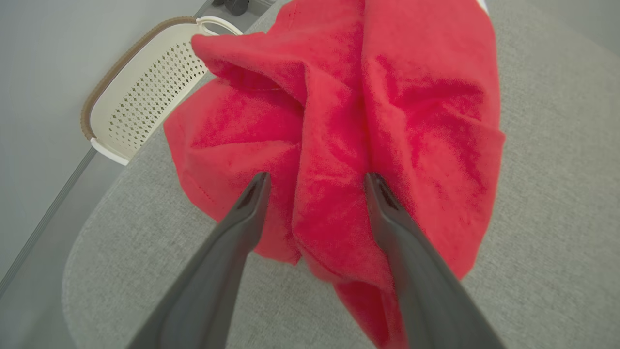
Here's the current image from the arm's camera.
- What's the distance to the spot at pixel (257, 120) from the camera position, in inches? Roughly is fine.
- About 5 inches
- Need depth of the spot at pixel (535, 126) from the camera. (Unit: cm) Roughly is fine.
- About 19 centimetres
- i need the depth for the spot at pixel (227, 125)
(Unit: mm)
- About 142 millimetres
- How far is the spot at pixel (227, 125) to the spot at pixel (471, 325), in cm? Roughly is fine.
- About 14 centimetres
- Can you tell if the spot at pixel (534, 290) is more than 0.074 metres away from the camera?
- Yep
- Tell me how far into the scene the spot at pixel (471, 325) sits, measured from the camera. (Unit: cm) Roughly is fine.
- About 5 centimetres
